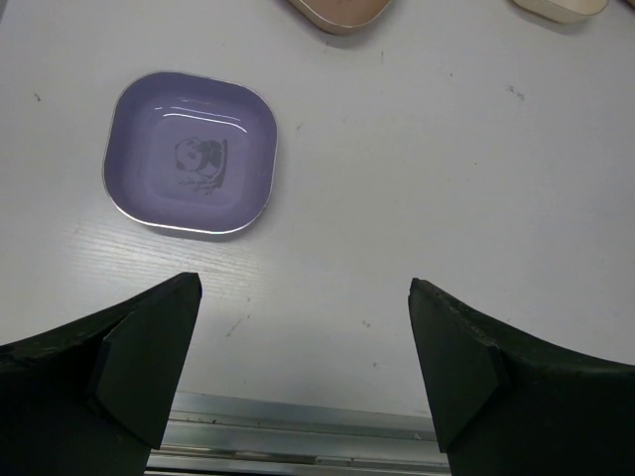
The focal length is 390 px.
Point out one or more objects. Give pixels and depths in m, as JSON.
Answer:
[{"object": "metal rail", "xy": [299, 421], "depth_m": 0.364}]

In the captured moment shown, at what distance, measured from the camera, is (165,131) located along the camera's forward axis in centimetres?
36.7

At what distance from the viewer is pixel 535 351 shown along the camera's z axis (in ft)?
0.255

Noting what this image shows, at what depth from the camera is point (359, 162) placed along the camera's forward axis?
40.8 centimetres

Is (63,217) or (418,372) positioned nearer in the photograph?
(63,217)

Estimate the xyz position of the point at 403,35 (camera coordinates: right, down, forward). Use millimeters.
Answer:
(99, -237, 444)

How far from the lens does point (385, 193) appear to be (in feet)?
1.344

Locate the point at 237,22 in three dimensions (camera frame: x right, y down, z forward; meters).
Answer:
(-0.083, -0.229, 0.403)

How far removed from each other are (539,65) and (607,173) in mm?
158

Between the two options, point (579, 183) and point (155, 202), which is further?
point (579, 183)

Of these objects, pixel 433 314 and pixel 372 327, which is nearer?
pixel 433 314

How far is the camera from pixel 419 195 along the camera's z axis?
418 mm

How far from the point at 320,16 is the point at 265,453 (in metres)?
0.435

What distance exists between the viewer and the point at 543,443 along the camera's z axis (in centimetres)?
6.5

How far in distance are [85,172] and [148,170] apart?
5.4cm

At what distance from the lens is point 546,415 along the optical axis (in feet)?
0.200

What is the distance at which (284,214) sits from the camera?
383 mm

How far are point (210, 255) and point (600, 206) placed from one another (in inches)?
18.10
